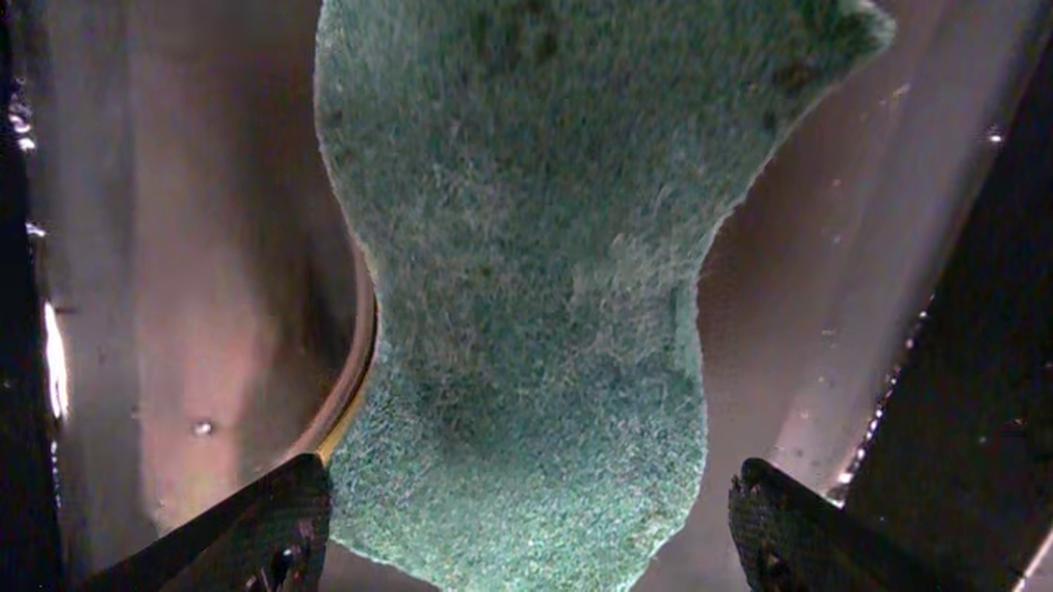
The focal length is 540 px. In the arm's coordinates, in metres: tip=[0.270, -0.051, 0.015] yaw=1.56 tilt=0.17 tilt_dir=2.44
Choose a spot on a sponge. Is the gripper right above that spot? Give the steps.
Sponge: at (527, 280)
Where the gripper would land: (524, 485)
Error right in the image ≈ 0.000 m
Error up in the image ≈ 0.039 m
Image right, in the arm's axes = (cos(yaw), sin(yaw)) = (cos(1.56), sin(1.56)) = (0.011, 1.000)
Image up, in the arm's axes = (-sin(yaw), cos(yaw)) = (-1.000, 0.011)
Move = error right × image right + error up × image up = 0.000 × (0.011, 1.000) + 0.039 × (-1.000, 0.011) = (-0.039, 0.000) m
Target = tip + move = (0.270, -0.051) + (-0.039, 0.000) = (0.231, -0.051) m
Length of the move = √((-0.039)² + 0.000²) = 0.039 m
Lined up (within 0.02 m)? 0.039 ≥ 0.02, so no
